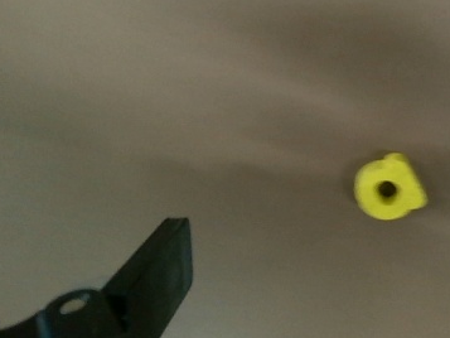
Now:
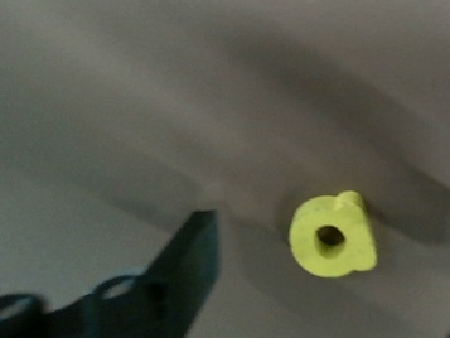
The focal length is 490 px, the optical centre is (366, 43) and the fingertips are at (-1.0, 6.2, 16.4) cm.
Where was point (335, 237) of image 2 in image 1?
[391, 188]
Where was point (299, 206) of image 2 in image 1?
[358, 169]
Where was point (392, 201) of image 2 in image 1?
[434, 156]
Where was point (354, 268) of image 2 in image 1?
[411, 207]
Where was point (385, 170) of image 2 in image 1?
[422, 137]
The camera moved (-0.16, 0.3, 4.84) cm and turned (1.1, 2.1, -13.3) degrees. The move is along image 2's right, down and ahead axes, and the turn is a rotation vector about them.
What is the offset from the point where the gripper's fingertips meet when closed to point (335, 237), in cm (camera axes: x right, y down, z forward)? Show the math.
In image 1: (391, 188)
Lens distortion: small
With the camera's turn undone = (391, 188) rotated by (-1.1, -2.1, 13.3) degrees = (338, 198)
Shift in y = 198 - 237 = -39 px
Pixels from centre = 198 - 43 = 155 px
Depth = (focal length * move down - pixels from centre * move ahead) / shift = (490 * 0.3 - 155 * 4.84) / (-39) = (147 - 750.2) / (-39) = -603.2 / (-39) = 15.5 cm
Right of the camera = (x - centre x) * depth / focal length = (335 - 366) * 15.5 / 490 = -1.0 cm
Down from the camera = (y - centre y) * depth / focal length = (237 - 43) * 15.5 / 490 = 6.1 cm
Offset = (right, down, depth) - fingertips = (-1.0, 6.1, 15.5) - (-1.0, 6.2, 16.4) = (0.0, -0.1, -0.9) cm
Between the fingers? yes
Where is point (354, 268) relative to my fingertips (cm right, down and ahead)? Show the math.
In image 1: (411, 207)
Lens distortion: small
With the camera's turn undone = (411, 207) rotated by (-1.1, -2.1, 13.3) degrees = (353, 221)
Shift in y = 221 - 268 = -47 px
Pixels from centre = 221 - 43 = 178 px
Depth = (focal length * move down - pixels from centre * move ahead) / shift = (490 * 0.3 - 178 * 4.84) / (-47) = (147 - 861.52) / (-47) = -714.52 / (-47) = 15.2 cm
Right of the camera = (x - centre x) * depth / focal length = (354 - 366) * 15.2 / 490 = -0.4 cm
Down from the camera = (y - centre y) * depth / focal length = (268 - 43) * 15.2 / 490 = 7.0 cm
Offset = (right, down, depth) - fingertips = (-0.4, 7.0, 15.2) - (-1.0, 6.2, 16.4) = (0.6, 0.8, -1.2) cm
Between the fingers? yes
